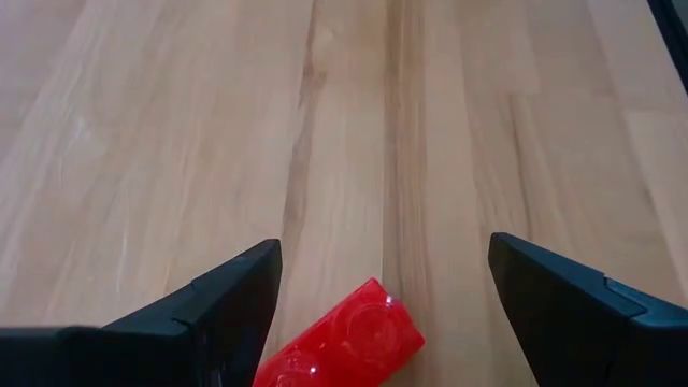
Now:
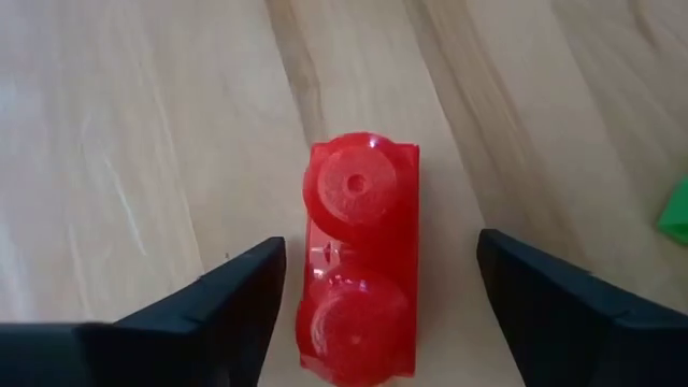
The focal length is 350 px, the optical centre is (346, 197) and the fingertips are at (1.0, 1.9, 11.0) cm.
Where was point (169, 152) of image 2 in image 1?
[175, 225]
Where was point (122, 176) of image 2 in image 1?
[132, 228]
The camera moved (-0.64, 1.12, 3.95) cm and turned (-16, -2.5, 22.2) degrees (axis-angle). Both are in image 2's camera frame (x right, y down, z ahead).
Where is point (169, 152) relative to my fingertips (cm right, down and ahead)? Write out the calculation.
In image 1: (175, 225)
Lens distortion: small, but the shift is too small to rely on once the turn is undone
Estimated depth ≈ 11.8 cm
Right of the camera = (x − centre x) × depth ÷ focal length = (169 − 346) × 11.8 ÷ 350 = -6.0 cm
Down from the camera = (y − centre y) × depth ÷ focal length = (152 − 197) × 11.8 ÷ 350 = -1.5 cm
Offset = (right, down, depth) − fingertips = (-6.0, -1.5, 11.8) − (1.0, 1.9, 11.0) = (-7.0, -3.4, 0.8) cm
Would closing now pinch that exact spot? no
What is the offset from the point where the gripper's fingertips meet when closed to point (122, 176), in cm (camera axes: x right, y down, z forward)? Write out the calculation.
In image 1: (132, 228)
Lens distortion: small
With the camera's turn undone = (132, 228) rotated by (16, 2.5, -22.2) degrees = (163, 206)
Disparity in x = 163 − 122 = 41 px
Pixels from centre = 163 − 346 = -183 px
Depth = (focal length × move right − pixels from centre × move ahead) ÷ disparity = (350 × (-0.64) − (-183) × 3.95) ÷ 41 = (-224 − (-722.85)) ÷ 41 = 498.85 ÷ 41 = 12.2 cm
Right of the camera = (x − centre x) × depth ÷ focal length = (122 − 346) × 12.2 ÷ 350 = -7.8 cm
Down from the camera = (y − centre y) × depth ÷ focal length = (176 − 197) × 12.2 ÷ 350 = -0.7 cm
Offset = (right, down, depth) − fingertips = (-7.8, -0.7, 12.2) − (1.0, 1.9, 11.0) = (-8.8, -2.6, 1.2) cm
Would closing now pinch that exact spot? no
